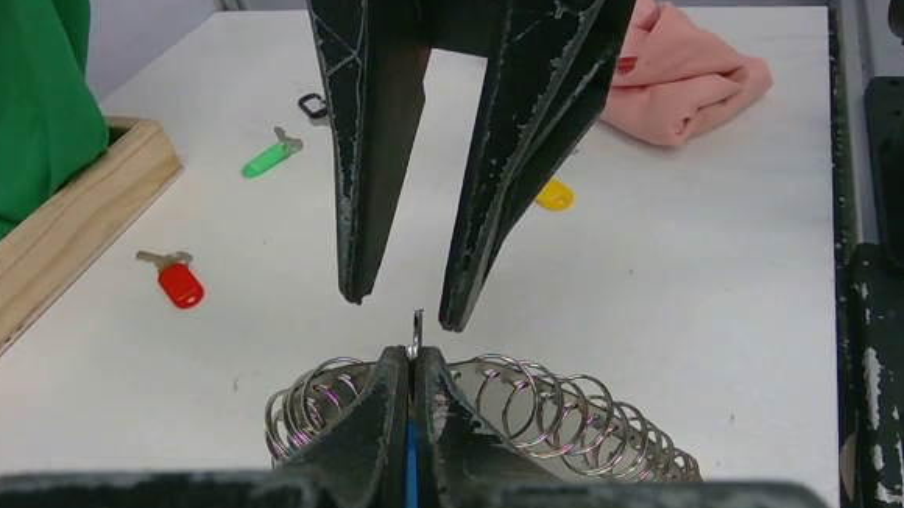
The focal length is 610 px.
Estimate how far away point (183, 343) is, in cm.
38.7
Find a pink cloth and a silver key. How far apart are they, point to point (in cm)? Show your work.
Pink cloth: pixel (681, 80), depth ≈ 43.3 cm
Silver key: pixel (183, 257), depth ≈ 44.5 cm
Offset across the image ≈ 38.3 cm
Depth offset = 44.5 − 43.3 = 1.2 cm
Distance = √(offset across the image² + depth offset²) = √(38.3² + 1.2²) = 38.3 cm
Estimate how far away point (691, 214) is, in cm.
38.7
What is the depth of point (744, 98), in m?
0.437
